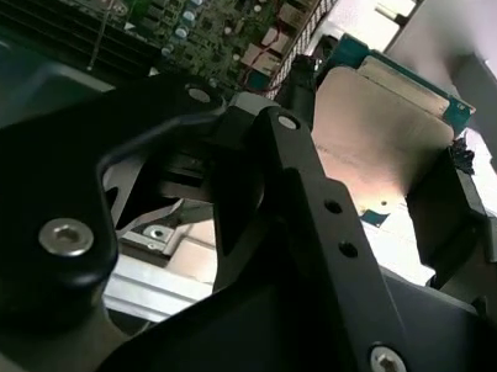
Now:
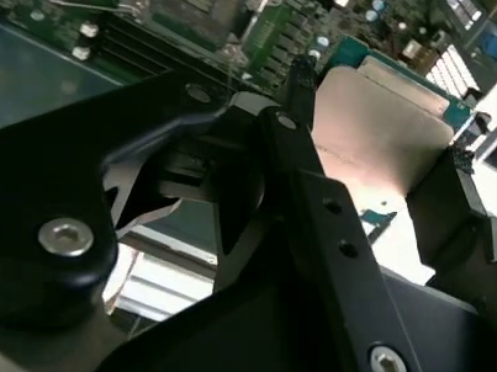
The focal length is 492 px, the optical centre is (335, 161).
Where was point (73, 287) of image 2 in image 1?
on the gripper
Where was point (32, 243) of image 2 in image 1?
on the gripper
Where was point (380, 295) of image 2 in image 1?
on the gripper
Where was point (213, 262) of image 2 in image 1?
hidden
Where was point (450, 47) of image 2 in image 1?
out of view
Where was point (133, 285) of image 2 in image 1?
hidden
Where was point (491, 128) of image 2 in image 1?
hidden
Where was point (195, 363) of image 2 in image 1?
on the gripper
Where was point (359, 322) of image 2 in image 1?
on the gripper
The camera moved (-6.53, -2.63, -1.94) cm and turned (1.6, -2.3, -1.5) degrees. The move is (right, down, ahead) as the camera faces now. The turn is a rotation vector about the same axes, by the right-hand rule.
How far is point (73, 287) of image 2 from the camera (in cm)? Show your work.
In image 1: it moves with the camera, so can't triangulate
Depth: about 5.9 cm
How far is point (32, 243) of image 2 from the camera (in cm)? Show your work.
In image 1: it moves with the camera, so can't triangulate
Depth: about 6.0 cm
